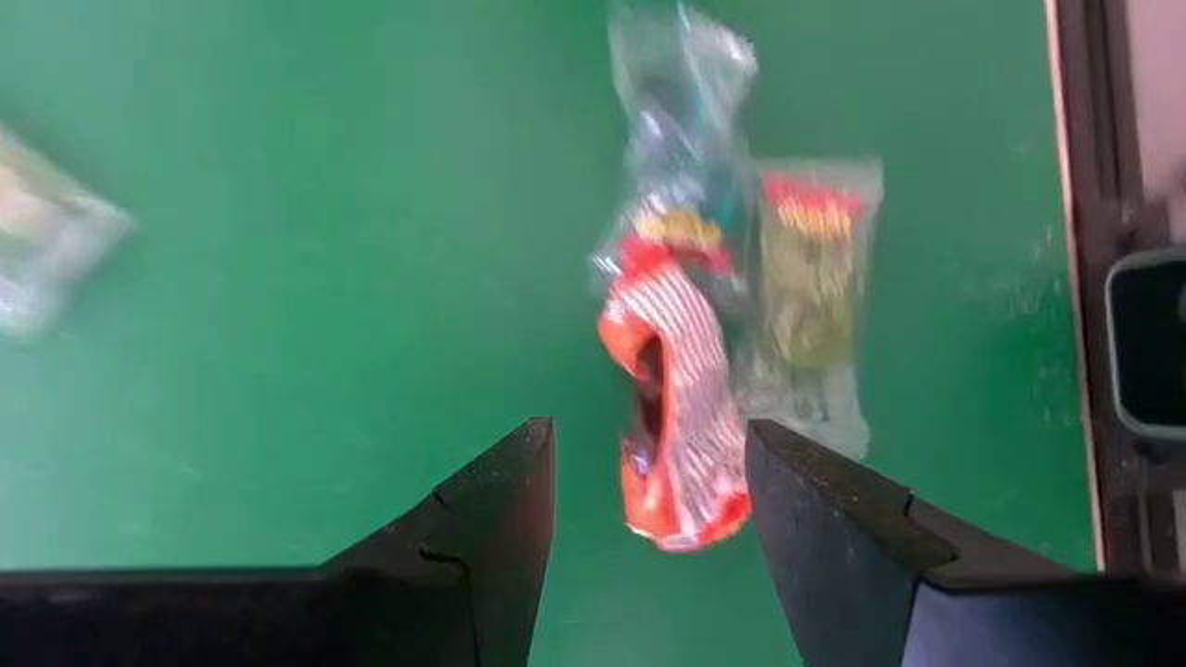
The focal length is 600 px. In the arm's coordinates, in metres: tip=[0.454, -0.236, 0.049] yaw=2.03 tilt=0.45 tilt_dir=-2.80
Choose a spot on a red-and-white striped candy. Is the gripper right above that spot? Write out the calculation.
Red-and-white striped candy: pixel (671, 412)
Where the gripper would land: (638, 436)
Offset right in the picture ~ 0.006 m
Offset up in the picture ~ 0.006 m
Picture right, in the arm's axes = (cos(yaw), sin(yaw)) = (cos(2.03), sin(2.03)) = (-0.443, 0.896)
Picture up, in the arm's axes = (-sin(yaw), cos(yaw)) = (-0.896, -0.443)
Move = offset right * picture right + offset up * picture up = 0.006 * (-0.443, 0.896) + 0.006 * (-0.896, -0.443) = (-0.008, 0.003) m
Goal = tip + move = (0.454, -0.236) + (-0.008, 0.003) = (0.446, -0.233) m
Length of the move = sqrt((-0.008)**2 + 0.003**2) = 0.009 m
Lined up (within 0.02 m)? 0.009 < 0.02, so yes
